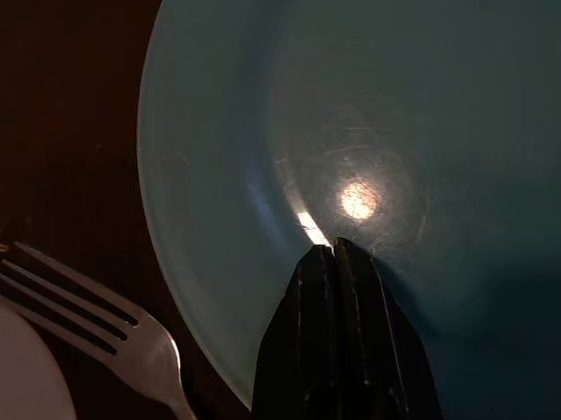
Find the depth of point [559, 327]. Report lengths in mm. Reply in plain English.
I'd say 85 millimetres.

For this image, determine the depth of point [385, 172]. Report lengths in mm. Reply in plain English.
Somewhere near 105 millimetres.

distance from point [390, 144] to point [95, 355] in mm? Reply in plain English.
I'd say 114 millimetres.

Determine whether point [378, 163] or point [549, 372] is closer to the camera. Reply in plain English.
I'd say point [549, 372].

Identify whichever of point [390, 144] and point [95, 355] lies farther from the camera. Reply in plain English.
Point [95, 355] is farther.

I want to know how far point [355, 259] is from the camera. Report lengths in mm. Reply in plain English.
About 100 millimetres from the camera.

What's the 3D distance point [378, 163] to point [385, 172] in mm? Reply in plain English.
Approximately 3 millimetres.

